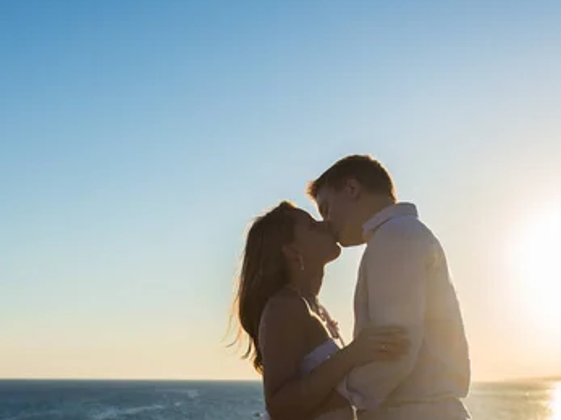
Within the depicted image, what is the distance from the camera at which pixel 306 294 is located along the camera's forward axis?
14.9 feet

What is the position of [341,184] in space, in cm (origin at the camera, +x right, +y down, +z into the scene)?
(29, -12, 422)

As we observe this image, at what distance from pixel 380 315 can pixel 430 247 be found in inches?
15.0

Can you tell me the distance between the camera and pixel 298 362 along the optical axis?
14.1 feet

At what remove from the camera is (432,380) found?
3.85 meters

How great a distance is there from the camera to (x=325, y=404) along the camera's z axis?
4.36m

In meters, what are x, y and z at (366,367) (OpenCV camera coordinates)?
(0.37, 0.67, 3.83)

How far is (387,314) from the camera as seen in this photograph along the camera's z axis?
12.5 feet

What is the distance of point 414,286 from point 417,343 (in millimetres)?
239

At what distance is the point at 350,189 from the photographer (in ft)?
13.8

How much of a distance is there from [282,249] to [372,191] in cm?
57

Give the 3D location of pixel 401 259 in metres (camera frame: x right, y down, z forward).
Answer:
(0.51, 0.21, 3.79)

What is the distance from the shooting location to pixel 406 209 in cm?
404

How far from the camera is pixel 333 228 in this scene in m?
4.33

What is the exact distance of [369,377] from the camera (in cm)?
381

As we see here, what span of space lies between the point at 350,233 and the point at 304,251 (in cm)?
31

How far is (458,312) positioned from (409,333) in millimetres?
424

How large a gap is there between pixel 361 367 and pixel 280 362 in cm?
54
